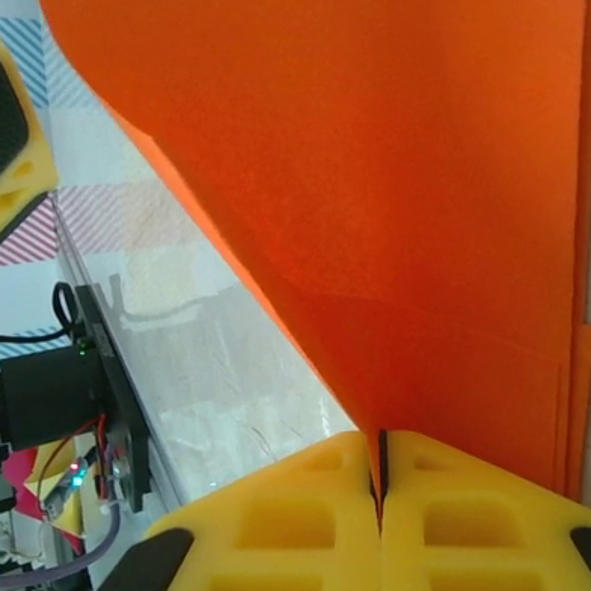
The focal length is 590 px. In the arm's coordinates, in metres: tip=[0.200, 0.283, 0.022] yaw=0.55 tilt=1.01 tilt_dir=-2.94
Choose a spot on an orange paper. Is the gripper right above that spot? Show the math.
Orange paper: at (349, 101)
Spot straight below the gripper: (452, 437)
Error right in the picture ~ 0.003 m
Error up in the picture ~ 0.055 m
Picture right, in the arm's axes = (cos(yaw), sin(yaw)) = (cos(0.55), sin(0.55)) = (0.853, 0.523)
Picture up, in the arm's axes = (-sin(yaw), cos(yaw)) = (-0.523, 0.853)
Move = error right * picture right + error up * picture up = 0.003 * (0.853, 0.523) + 0.055 * (-0.523, 0.853) = (-0.026, 0.048) m
Target = tip + move = (0.200, 0.283) + (-0.026, 0.048) = (0.174, 0.331) m
Distance to move = sqrt((-0.026)**2 + 0.048**2) = 0.055 m
Lined up (within 0.02 m)? 0.055 >= 0.02, so no
